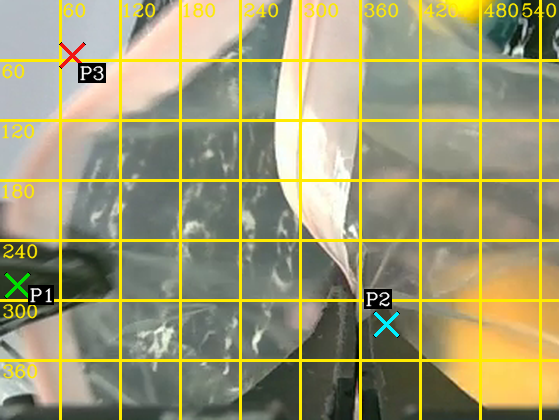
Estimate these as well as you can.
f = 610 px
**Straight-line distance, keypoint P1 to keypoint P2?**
10.7 centimeters

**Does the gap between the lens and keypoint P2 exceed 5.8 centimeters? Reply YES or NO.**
YES

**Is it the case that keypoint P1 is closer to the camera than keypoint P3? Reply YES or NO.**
YES

